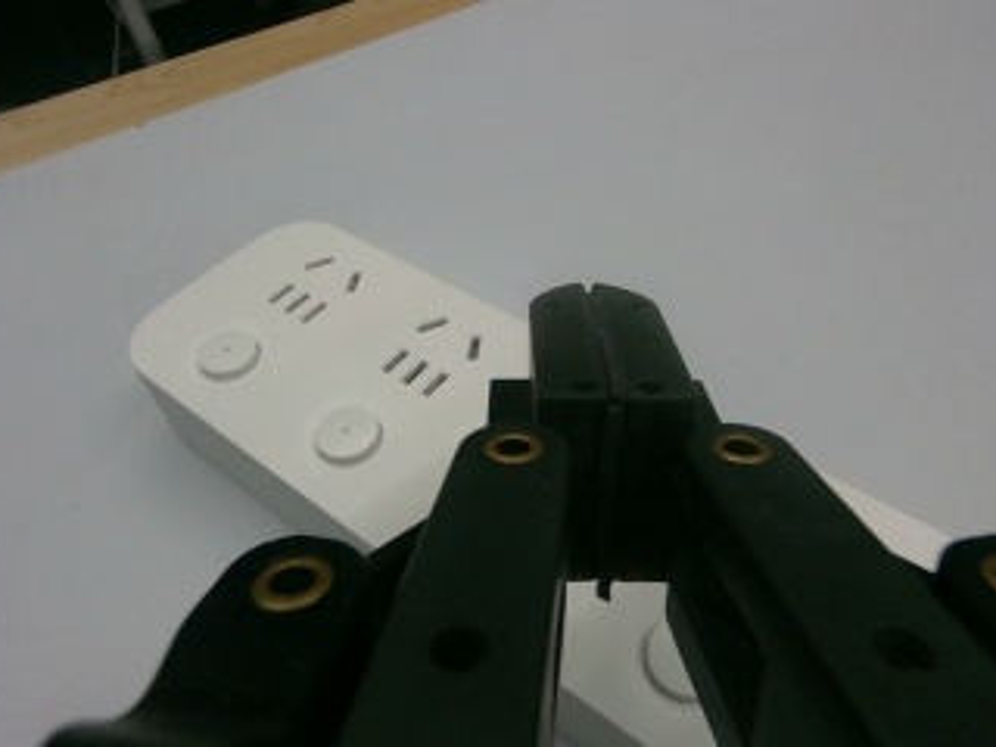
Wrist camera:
Q1. Toward which side of the image, left or right, must the power strip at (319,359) move to be horizontally centred?
A1. Right.

Q2. As the camera sees it, how much left or right, up or down, and forward or back does the round switch button at (347,440) need to travel to get to the power strip at (319,359)? In millimetres, please.
A2. Left by 12 millimeters, up by 18 millimeters, forward by 18 millimeters.

